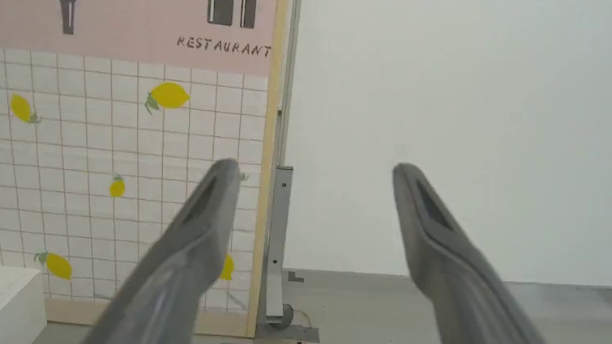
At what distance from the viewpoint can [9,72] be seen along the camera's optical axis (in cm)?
71.7

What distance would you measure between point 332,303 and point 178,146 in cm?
59.4

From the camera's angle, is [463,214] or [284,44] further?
[463,214]

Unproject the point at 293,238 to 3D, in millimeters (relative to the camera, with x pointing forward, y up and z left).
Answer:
(1065, -171, 30)

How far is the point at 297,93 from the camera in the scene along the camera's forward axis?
92.9 centimetres

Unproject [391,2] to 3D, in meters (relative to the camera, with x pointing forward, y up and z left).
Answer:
(0.867, 0.379, -0.194)

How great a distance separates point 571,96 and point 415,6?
0.45m

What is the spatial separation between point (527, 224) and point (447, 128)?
1.184 ft

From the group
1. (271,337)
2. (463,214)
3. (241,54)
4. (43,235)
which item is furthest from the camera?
(463,214)

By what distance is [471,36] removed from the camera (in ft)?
2.95

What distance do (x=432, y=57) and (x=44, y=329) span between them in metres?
1.06

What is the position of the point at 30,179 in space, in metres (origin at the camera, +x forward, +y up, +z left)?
(0.792, -0.015, 0.550)

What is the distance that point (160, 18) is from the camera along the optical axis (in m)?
0.70

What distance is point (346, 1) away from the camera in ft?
2.83

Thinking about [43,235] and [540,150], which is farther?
[540,150]

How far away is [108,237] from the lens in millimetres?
843

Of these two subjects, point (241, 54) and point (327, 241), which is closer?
point (241, 54)

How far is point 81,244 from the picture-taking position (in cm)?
84.7

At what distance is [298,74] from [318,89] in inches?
2.25

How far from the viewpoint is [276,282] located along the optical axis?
104.4 cm

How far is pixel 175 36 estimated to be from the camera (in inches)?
28.04

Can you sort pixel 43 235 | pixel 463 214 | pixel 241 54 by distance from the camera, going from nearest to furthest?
pixel 241 54 < pixel 43 235 < pixel 463 214

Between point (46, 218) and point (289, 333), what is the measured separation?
589 millimetres
